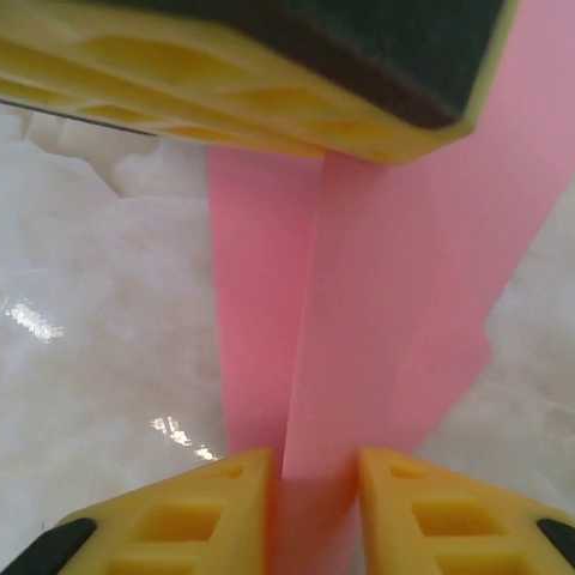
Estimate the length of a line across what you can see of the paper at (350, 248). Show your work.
Real size ≈ 8.6 cm
Endpoints: (210, 180), (486, 314)
Apparent size = sqrt((486 - 210)^2 + (314 - 180)^2) = 307 px
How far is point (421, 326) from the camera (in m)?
0.118
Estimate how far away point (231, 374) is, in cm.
11.6
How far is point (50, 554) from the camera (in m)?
0.056
